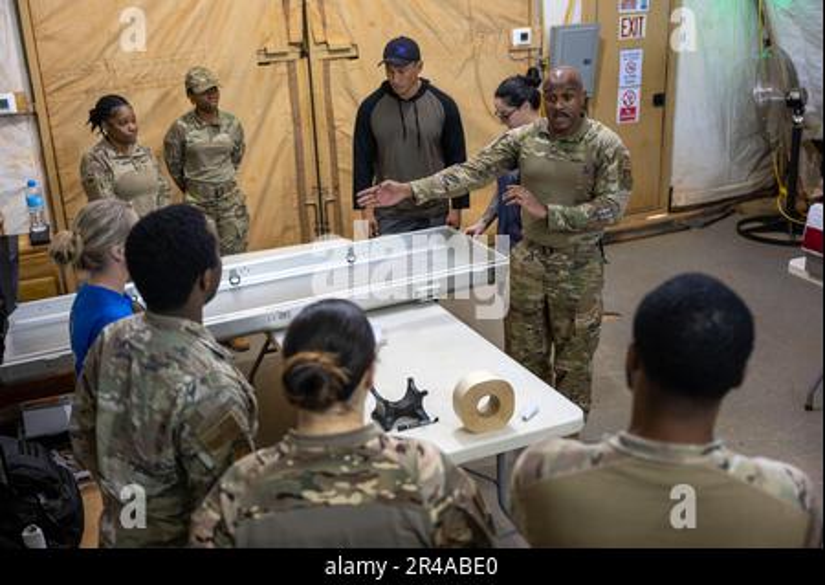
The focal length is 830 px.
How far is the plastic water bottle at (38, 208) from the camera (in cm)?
431.6
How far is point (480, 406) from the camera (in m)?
2.135
